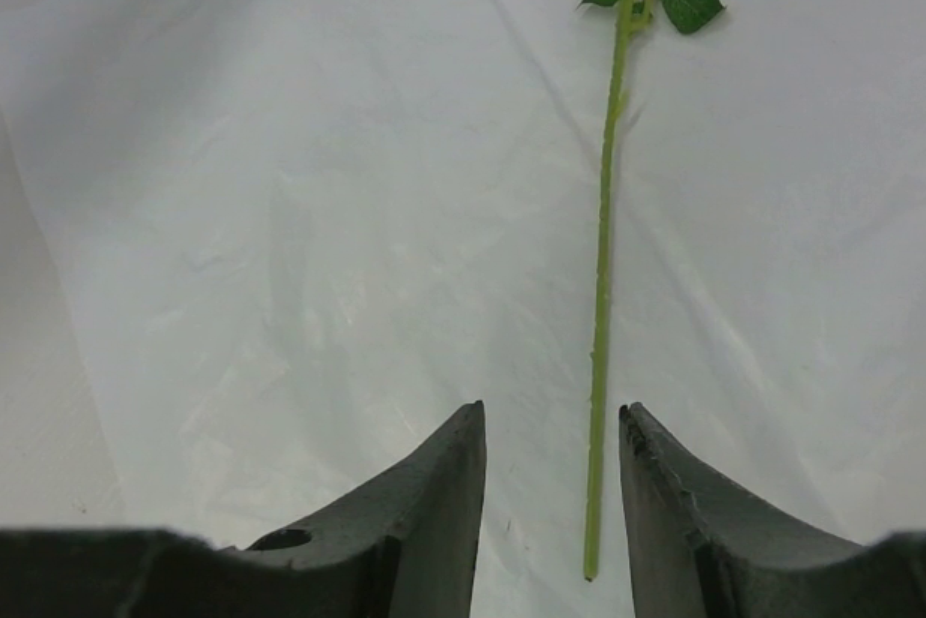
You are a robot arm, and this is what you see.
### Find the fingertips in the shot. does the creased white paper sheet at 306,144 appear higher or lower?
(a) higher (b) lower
a

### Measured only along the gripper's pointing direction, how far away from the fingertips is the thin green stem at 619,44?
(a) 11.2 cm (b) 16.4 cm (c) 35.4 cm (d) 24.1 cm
d

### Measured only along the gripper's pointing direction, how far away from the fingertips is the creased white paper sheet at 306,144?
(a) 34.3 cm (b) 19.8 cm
b

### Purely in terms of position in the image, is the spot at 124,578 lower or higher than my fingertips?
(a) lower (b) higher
a

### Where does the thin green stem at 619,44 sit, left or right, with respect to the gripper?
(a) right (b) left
a

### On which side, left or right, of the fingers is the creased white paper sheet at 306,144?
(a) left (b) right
a

